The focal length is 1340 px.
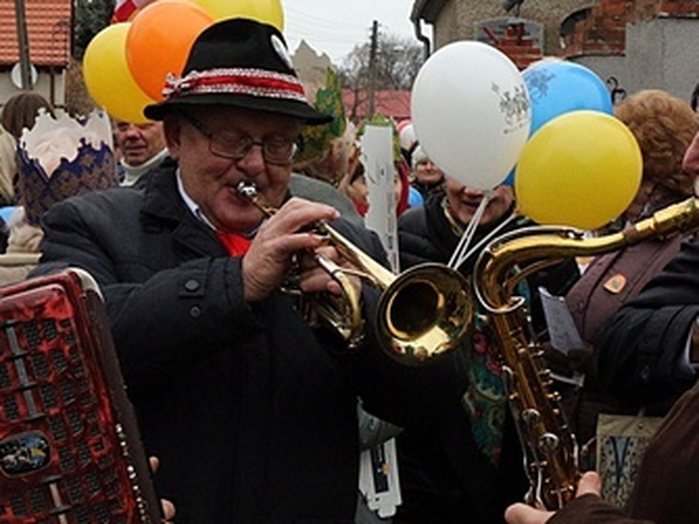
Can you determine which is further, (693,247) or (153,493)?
(693,247)

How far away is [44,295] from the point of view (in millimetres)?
2073

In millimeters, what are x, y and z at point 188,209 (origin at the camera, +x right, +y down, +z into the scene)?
(-380, -124, 3182)

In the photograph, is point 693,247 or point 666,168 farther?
point 666,168

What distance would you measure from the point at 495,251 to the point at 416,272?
0.28m

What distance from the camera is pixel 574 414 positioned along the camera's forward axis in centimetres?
444

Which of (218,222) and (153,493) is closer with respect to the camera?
(153,493)

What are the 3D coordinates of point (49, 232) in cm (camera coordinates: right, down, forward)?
(-70, -7, 317)

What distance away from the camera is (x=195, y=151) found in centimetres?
314

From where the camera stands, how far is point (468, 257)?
14.5 ft

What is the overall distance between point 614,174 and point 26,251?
7.34 feet

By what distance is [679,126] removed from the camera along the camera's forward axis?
4.50 meters

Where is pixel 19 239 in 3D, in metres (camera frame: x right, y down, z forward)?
(-1.25, -0.09, 5.13)

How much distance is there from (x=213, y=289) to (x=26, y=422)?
30.9 inches

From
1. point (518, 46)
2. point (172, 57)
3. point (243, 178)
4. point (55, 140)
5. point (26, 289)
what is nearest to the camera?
point (26, 289)

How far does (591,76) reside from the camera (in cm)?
543

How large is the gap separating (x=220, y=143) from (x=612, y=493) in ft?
4.56

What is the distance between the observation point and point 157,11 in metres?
3.84

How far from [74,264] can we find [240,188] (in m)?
0.42

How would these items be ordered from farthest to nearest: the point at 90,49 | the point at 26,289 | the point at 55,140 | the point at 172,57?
the point at 55,140 → the point at 90,49 → the point at 172,57 → the point at 26,289

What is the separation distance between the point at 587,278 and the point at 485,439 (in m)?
0.60

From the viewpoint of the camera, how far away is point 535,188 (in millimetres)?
4104

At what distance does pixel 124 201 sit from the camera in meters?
3.24
